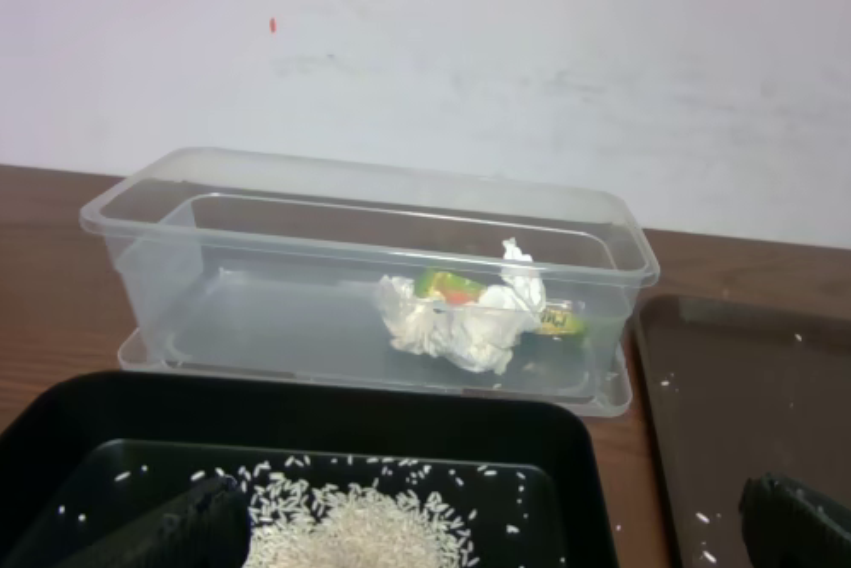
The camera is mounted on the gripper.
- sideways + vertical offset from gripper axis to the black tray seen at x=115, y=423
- You'd move 8.0 inches to the left and 4.5 inches down.
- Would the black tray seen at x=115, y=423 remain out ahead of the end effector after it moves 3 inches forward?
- yes
